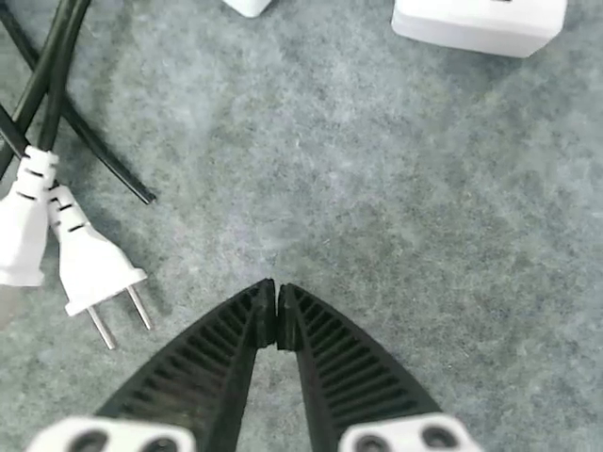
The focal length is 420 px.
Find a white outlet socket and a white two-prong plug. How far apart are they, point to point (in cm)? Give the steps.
White outlet socket: pixel (481, 24), depth ≈ 12.9 cm
White two-prong plug: pixel (94, 272), depth ≈ 13.1 cm
Offset in the image plane ≈ 14.0 cm
Depth offset = 13.1 - 12.9 = 0.2 cm
Total distance = √(offset in the image plane² + depth offset²) = √(14.0² + 0.2²) = 14.0 cm
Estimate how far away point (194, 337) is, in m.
0.100
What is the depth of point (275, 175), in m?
0.145
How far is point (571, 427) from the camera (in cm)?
16.1
